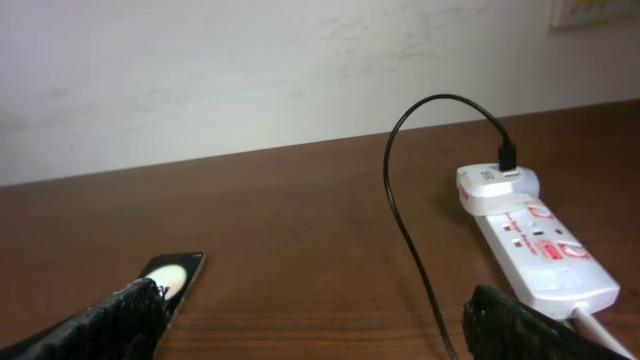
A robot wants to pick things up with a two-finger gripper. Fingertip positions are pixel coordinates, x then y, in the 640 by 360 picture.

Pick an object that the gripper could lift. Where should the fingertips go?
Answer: [[415, 302], [445, 296]]

